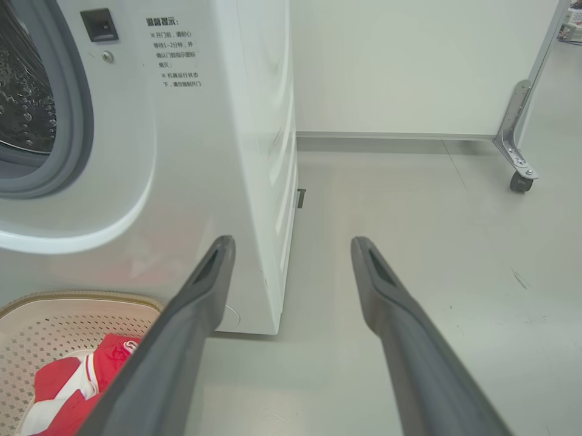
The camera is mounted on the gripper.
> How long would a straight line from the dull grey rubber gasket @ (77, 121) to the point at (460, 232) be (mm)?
approx. 721mm
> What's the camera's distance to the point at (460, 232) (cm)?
approx. 68.0cm
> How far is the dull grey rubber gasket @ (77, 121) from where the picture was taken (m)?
approx. 0.256m
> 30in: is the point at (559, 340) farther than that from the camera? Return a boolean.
false
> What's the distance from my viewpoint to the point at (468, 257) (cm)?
approx. 62.6cm
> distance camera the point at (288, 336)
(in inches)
approx. 20.1in
